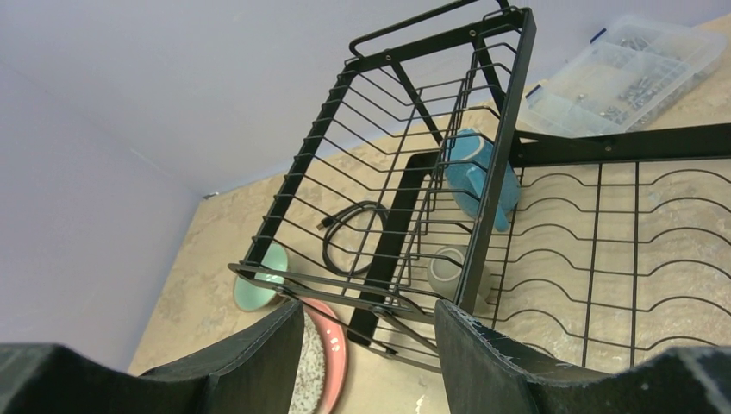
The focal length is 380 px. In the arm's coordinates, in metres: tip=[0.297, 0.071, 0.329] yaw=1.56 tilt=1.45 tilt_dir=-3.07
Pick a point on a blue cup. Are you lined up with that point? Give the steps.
Blue cup: pixel (465, 176)
Going straight down, the gripper lands: below the picture
Gap right in the picture ≈ 0.006 m
Gap up in the picture ≈ 0.233 m
Picture right, in the arm's axes = (cos(yaw), sin(yaw)) = (cos(1.56), sin(1.56)) = (0.011, 1.000)
Picture up, in the arm's axes = (-sin(yaw), cos(yaw)) = (-1.000, 0.011)
Move = gap right * picture right + gap up * picture up = 0.006 * (0.011, 1.000) + 0.233 * (-1.000, 0.011) = (-0.233, 0.009) m
Target = tip + move = (0.297, 0.071) + (-0.233, 0.009) = (0.064, 0.080) m
Distance to move = sqrt((-0.233)^2 + 0.009^2) = 0.233 m
Lined up (within 0.02 m)? 0.233 >= 0.02, so no
